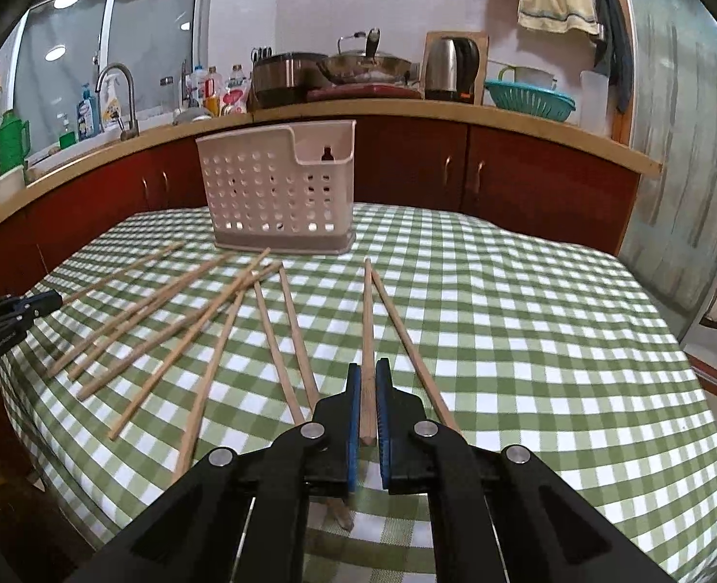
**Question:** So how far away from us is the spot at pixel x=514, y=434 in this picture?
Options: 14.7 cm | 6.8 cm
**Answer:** 14.7 cm

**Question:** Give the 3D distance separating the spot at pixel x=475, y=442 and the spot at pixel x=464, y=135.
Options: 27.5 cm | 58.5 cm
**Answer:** 58.5 cm

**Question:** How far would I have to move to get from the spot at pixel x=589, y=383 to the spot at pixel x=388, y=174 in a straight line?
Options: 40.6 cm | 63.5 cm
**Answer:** 63.5 cm

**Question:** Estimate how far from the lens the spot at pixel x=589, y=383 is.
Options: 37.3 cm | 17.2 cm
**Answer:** 17.2 cm

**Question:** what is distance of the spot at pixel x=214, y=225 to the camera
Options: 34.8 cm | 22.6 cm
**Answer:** 34.8 cm

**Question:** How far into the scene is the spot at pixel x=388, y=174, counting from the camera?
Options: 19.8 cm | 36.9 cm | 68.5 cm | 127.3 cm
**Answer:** 68.5 cm

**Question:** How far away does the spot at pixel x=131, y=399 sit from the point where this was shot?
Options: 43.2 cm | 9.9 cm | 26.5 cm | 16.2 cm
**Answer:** 16.2 cm

